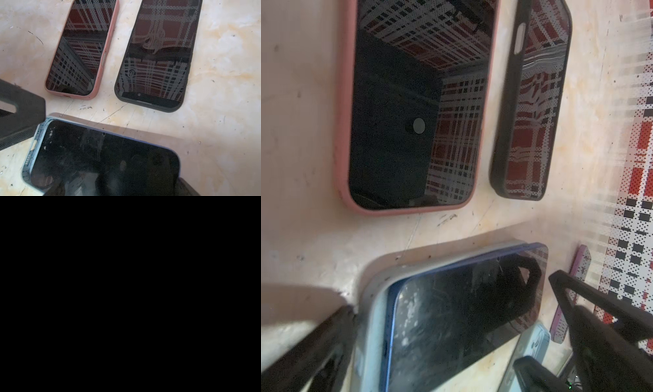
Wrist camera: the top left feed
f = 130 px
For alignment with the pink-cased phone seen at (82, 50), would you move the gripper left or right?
left
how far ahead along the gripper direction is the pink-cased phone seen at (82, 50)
roughly 5.0in
